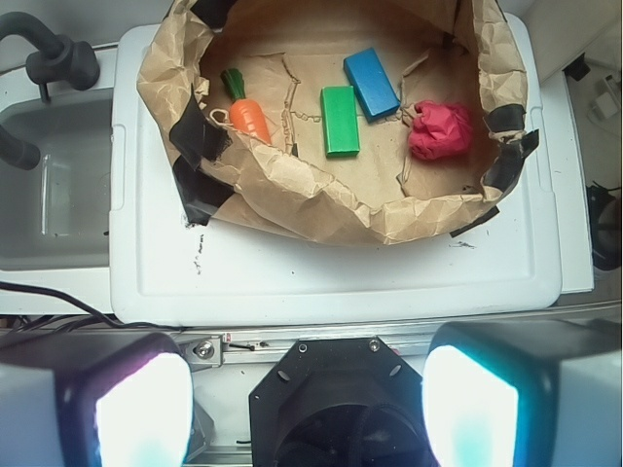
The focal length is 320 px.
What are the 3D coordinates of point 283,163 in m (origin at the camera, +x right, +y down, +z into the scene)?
(-0.007, -0.044, 0.189)

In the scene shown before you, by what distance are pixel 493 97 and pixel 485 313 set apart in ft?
0.609

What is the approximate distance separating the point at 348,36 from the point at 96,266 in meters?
0.334

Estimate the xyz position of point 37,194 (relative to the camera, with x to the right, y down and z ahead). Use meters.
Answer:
(-0.278, -0.048, 0.326)

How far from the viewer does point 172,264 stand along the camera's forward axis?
29.5 cm

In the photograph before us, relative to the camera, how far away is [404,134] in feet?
0.965

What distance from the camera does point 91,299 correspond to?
0.306m

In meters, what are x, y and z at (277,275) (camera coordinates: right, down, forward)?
(-0.016, 0.034, 0.290)

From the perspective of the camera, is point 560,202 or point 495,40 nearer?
point 495,40

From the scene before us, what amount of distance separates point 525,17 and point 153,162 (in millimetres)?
400

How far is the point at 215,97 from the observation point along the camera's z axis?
0.302 metres

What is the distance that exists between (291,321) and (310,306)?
2.1cm

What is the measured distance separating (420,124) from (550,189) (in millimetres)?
151

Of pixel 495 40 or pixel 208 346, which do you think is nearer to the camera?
pixel 495 40

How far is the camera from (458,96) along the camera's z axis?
0.286 meters

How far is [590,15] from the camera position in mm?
212

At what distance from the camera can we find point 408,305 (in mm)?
284

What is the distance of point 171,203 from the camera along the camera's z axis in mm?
299

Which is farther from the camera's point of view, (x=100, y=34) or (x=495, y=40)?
(x=100, y=34)

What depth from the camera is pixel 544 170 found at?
0.289 metres

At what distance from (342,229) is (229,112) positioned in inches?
6.92
